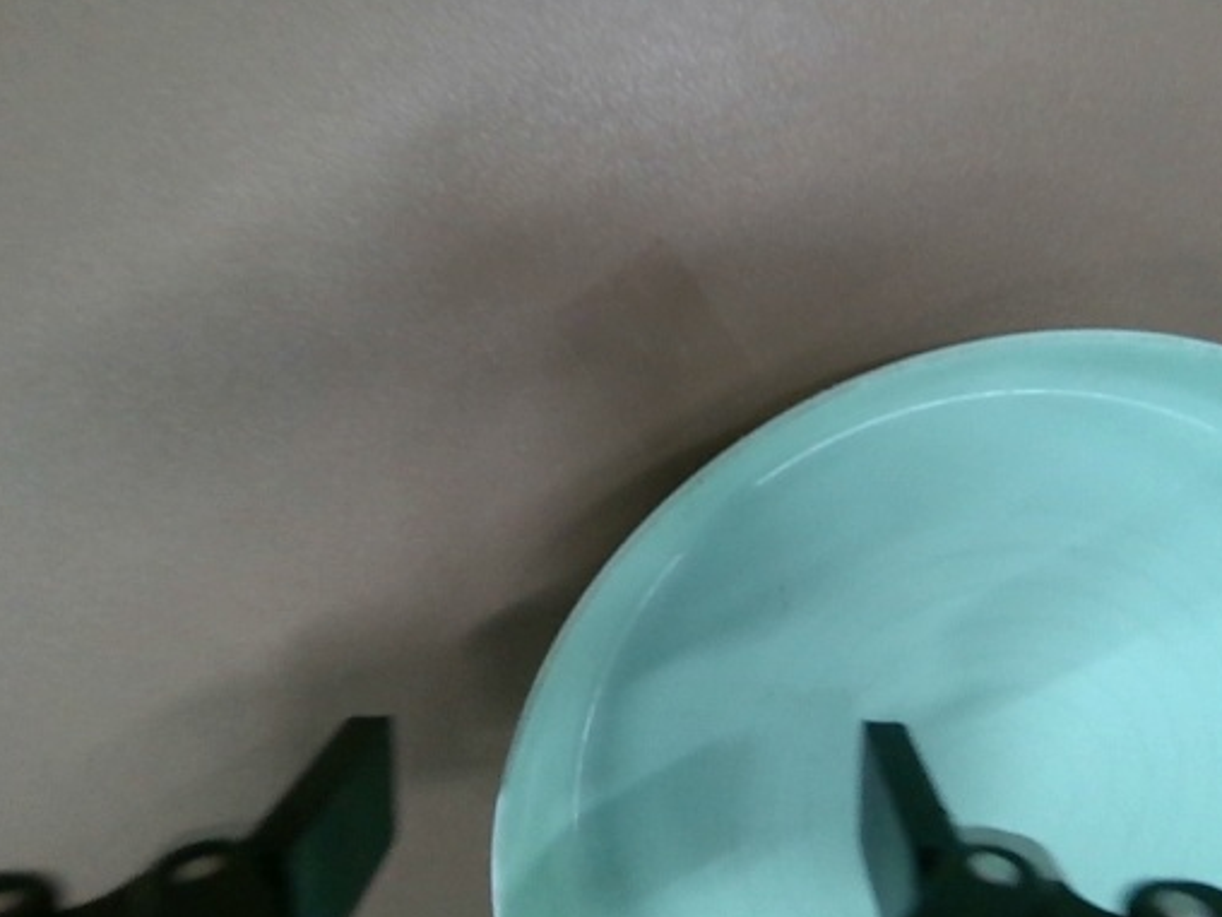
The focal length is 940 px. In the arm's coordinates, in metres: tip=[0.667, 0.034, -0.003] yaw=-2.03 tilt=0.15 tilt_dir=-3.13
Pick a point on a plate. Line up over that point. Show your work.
Plate: pixel (1136, 569)
Spot straight below the gripper: (627, 752)
Error right in the image ≈ 0.091 m
Error up in the image ≈ 0.030 m
Image right, in the arm's axes = (cos(yaw), sin(yaw)) = (cos(-2.03), sin(-2.03)) = (-0.443, -0.896)
Image up, in the arm's axes = (-sin(yaw), cos(yaw)) = (0.896, -0.443)
Move = error right × image right + error up × image up = 0.091 × (-0.443, -0.896) + 0.030 × (0.896, -0.443) = (-0.013, -0.095) m
New position = tip + move = (0.667, 0.034) + (-0.013, -0.095) = (0.654, -0.061) m
Distance to move = √((-0.013)² + (-0.095)²) = 0.096 m
Lined up before the move (within 0.02 m)? 0.096 ≥ 0.02, so no
